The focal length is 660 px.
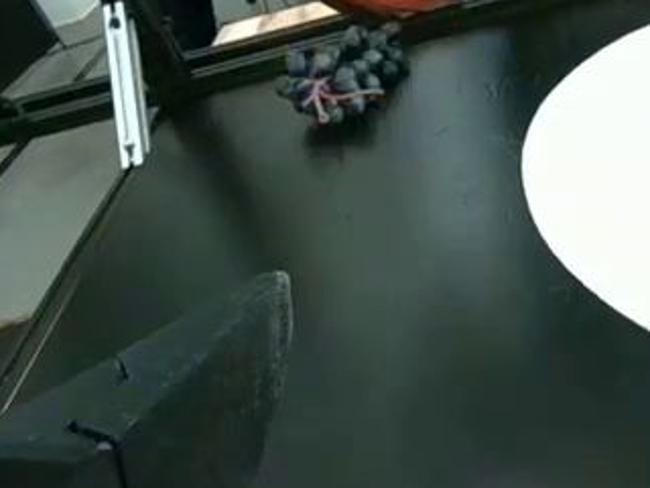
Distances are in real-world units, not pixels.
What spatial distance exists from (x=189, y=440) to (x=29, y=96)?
76.4cm

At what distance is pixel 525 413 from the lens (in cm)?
27.5

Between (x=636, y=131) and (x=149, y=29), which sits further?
(x=149, y=29)

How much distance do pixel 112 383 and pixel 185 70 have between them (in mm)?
619

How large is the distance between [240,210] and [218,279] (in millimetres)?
70

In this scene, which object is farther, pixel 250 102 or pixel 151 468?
pixel 250 102

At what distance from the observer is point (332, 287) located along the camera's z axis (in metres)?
0.383

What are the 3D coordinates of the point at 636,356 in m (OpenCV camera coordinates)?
(0.135, 0.050, 0.273)

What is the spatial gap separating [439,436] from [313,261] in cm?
15.3

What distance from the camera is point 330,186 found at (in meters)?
0.464

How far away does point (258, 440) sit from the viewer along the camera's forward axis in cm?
9.9

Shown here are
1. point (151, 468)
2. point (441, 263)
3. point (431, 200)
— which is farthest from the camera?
point (431, 200)

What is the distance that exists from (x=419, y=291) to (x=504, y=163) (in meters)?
0.114

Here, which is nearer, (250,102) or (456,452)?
(456,452)

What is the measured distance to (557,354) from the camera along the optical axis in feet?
0.951

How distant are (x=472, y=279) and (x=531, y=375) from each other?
0.071 meters

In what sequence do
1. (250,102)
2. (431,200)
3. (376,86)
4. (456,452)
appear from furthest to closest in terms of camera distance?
(250,102)
(376,86)
(431,200)
(456,452)

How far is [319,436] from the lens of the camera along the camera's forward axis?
309mm

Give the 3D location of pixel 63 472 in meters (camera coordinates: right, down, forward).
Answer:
(-0.021, 0.018, 0.059)

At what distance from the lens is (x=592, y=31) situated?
500 millimetres

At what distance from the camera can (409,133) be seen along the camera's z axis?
1.571 feet

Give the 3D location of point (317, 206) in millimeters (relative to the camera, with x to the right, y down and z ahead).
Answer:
(-3, -26, 449)

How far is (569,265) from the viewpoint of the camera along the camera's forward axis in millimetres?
324
